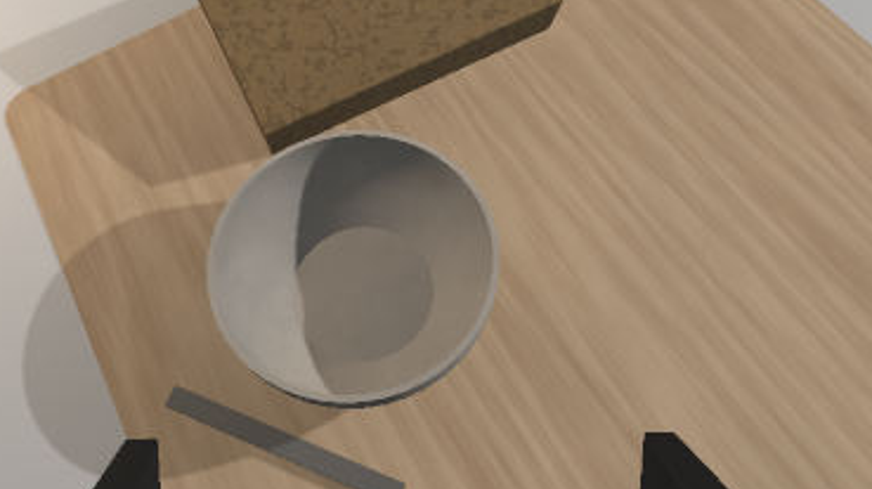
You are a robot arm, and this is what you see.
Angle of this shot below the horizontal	66°
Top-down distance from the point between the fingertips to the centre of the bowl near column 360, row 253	0.100 metres
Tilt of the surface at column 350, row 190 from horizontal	46°
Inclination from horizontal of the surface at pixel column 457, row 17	15°
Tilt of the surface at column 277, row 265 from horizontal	37°
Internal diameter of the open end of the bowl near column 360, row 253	0.103 metres
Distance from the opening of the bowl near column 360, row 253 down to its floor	0.038 metres
